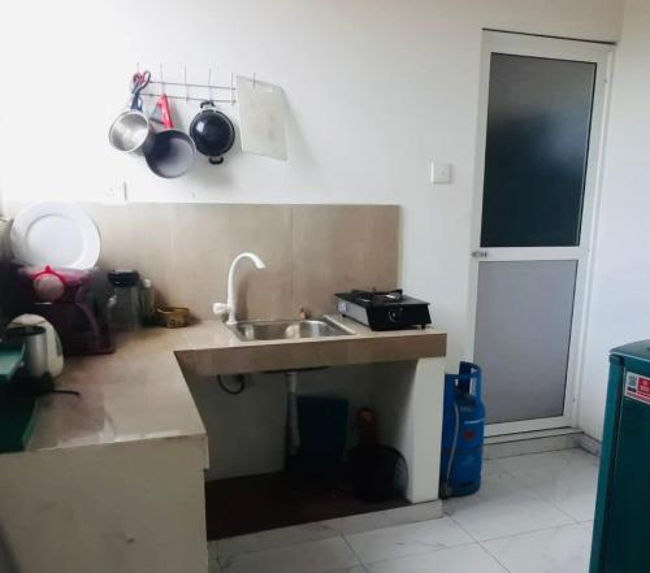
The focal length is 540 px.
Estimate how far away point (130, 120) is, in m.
2.148
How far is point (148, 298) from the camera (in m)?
2.275
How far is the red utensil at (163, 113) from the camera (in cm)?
220.9
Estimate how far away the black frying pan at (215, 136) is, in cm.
225.6
